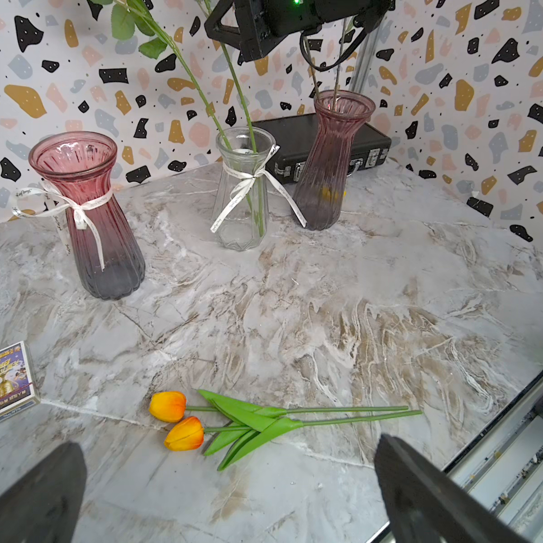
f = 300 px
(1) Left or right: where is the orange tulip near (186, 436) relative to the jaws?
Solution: Left.
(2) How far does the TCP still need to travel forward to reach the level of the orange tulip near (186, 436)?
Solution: 172 mm.
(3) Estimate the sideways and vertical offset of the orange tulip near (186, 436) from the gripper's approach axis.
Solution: 50 mm left / 212 mm down.
